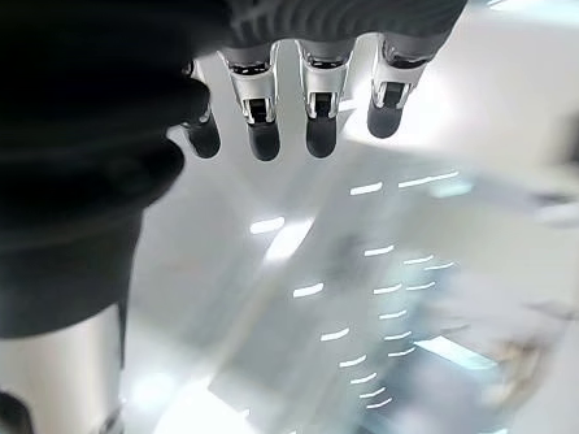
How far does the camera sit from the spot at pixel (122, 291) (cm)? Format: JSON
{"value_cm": 5.5}
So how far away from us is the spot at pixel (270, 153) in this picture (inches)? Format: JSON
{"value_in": 8.8}
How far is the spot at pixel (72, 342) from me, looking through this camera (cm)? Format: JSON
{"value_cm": 5.1}
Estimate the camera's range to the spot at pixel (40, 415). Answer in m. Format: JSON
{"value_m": 0.054}
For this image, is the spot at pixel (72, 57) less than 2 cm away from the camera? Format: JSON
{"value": false}
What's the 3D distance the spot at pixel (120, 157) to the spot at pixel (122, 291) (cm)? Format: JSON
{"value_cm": 2.0}
